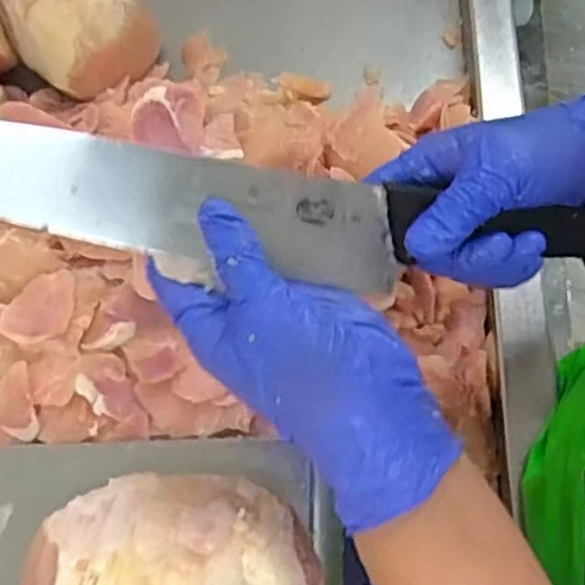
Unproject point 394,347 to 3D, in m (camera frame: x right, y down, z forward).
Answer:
(0.043, 0.022, 0.316)

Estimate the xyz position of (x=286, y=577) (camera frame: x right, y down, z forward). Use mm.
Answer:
(-1, 116, 330)

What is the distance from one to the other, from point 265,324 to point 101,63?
386 mm

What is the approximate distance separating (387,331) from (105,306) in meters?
0.248

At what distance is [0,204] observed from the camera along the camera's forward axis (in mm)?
310

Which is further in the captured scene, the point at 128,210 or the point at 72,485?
the point at 72,485

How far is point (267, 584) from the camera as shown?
325 millimetres

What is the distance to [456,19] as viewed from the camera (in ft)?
2.072

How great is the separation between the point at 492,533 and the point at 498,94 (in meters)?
0.403

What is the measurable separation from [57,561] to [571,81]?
58.44 inches

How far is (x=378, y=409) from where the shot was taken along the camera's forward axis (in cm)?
29.2

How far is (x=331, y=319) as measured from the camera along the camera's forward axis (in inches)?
11.94

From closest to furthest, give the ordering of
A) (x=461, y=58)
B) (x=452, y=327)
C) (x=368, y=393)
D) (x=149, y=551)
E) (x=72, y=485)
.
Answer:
(x=368, y=393) → (x=149, y=551) → (x=72, y=485) → (x=452, y=327) → (x=461, y=58)

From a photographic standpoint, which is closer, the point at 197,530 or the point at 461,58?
the point at 197,530

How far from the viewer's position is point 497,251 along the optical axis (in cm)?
34.9

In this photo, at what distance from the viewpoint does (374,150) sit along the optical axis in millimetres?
538

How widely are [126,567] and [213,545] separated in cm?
3.4

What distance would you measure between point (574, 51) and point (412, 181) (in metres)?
1.363

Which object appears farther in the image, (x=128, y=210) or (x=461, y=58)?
(x=461, y=58)

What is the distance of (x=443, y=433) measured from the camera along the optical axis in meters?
0.308

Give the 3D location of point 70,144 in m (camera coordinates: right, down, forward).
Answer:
(-0.091, -0.062, 0.313)

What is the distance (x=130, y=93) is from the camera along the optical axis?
0.600 metres

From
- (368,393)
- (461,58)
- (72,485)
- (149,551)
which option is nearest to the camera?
(368,393)
